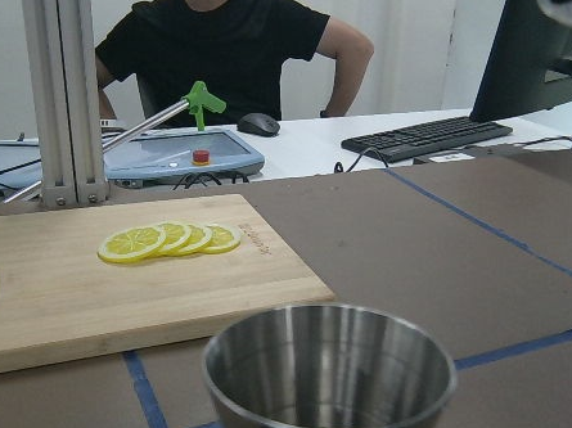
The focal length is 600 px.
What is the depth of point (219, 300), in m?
0.447
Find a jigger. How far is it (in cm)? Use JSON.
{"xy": [329, 393], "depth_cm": 14.9}
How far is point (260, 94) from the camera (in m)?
1.666
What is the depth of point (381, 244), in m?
0.589
